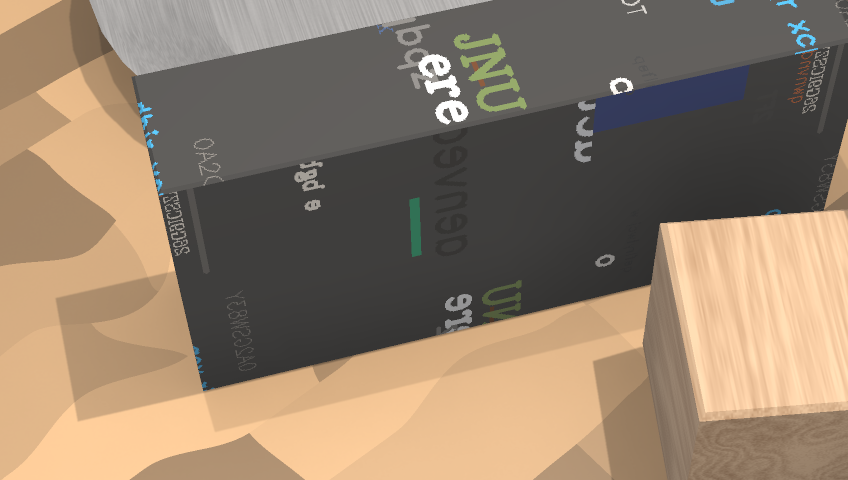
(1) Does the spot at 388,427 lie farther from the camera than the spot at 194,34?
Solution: no
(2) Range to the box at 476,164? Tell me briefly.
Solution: It's roughly 16.9in from the lens.
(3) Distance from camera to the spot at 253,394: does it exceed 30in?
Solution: no
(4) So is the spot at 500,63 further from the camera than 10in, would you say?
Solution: yes
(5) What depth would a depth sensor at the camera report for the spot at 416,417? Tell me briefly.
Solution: The spot at 416,417 sits about 18.5in away.
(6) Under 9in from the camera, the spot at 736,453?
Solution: no
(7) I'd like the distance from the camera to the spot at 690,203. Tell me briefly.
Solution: Its depth is about 18.4in.
